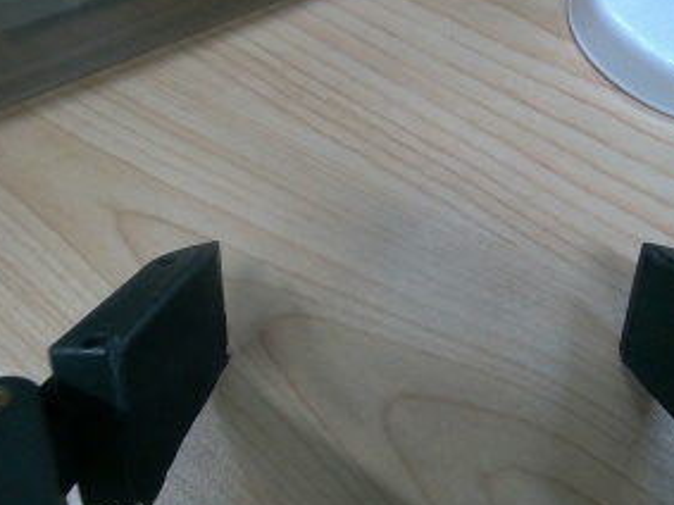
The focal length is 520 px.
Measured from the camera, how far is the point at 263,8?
156mm

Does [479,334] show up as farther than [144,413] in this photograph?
Yes

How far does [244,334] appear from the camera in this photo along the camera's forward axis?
107mm

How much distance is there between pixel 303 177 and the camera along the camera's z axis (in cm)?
12.5

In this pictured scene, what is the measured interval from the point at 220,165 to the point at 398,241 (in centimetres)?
4.8

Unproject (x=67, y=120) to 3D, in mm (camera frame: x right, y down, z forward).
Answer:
(-70, -35, 140)

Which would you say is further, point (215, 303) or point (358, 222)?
point (358, 222)

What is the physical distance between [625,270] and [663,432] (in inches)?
1.30

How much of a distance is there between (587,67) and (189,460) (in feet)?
0.438

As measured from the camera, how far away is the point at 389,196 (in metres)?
0.120

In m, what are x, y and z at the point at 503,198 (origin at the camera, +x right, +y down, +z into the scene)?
(0.038, -0.012, 0.116)

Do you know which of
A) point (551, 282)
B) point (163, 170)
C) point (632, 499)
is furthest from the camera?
point (163, 170)

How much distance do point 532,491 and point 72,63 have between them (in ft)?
0.518

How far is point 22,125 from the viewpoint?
0.141 metres

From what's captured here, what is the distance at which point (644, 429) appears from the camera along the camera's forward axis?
3.56 inches

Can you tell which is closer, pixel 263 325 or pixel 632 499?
pixel 632 499

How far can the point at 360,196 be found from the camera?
0.121 metres

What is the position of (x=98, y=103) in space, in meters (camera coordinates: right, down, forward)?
(-0.064, -0.040, 0.143)

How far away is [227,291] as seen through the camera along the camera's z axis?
0.368ft

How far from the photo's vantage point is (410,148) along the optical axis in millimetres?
126

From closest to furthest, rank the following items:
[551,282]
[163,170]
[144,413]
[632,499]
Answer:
[144,413], [632,499], [551,282], [163,170]

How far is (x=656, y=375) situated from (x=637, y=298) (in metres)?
0.012
